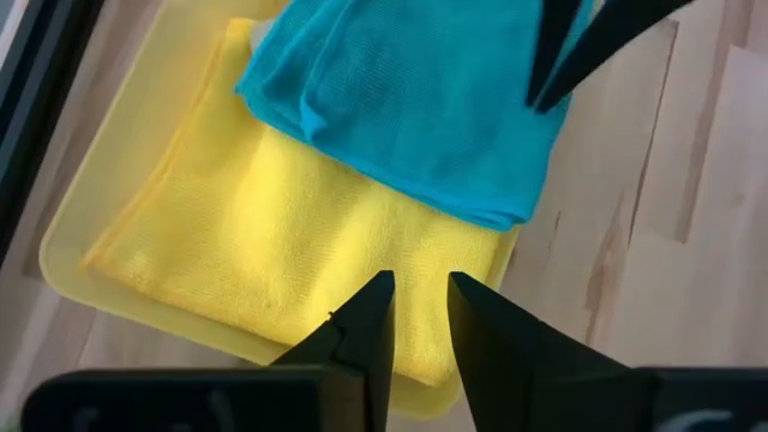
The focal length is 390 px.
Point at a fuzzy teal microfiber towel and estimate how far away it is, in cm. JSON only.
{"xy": [413, 102], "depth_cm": 18.0}
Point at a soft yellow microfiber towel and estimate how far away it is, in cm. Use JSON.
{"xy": [288, 251], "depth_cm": 19.1}
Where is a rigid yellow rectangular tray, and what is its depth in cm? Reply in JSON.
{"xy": [73, 270], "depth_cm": 17.6}
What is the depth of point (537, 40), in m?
0.14
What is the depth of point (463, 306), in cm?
8.6
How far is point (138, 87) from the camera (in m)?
0.21
